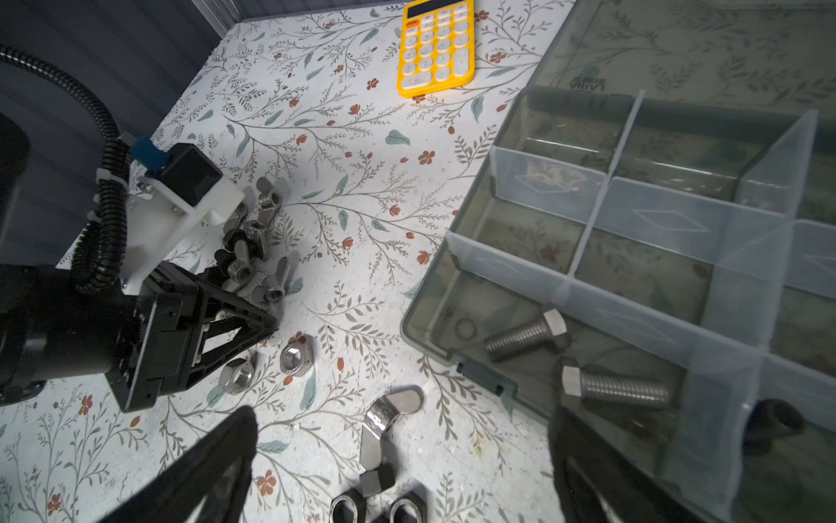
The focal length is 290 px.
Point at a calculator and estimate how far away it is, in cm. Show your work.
Location: (436, 66)
Opposite edges: (400, 48), (474, 48)
Size in the image = 474 - 400 = 74 px
Actual size: about 8.8 cm
Distance = focal length * actual size / size in the image = 290 * 8.8 / 74 = 34.5 cm
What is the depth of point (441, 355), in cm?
16.8
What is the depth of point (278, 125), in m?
0.39
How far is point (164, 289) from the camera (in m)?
0.18
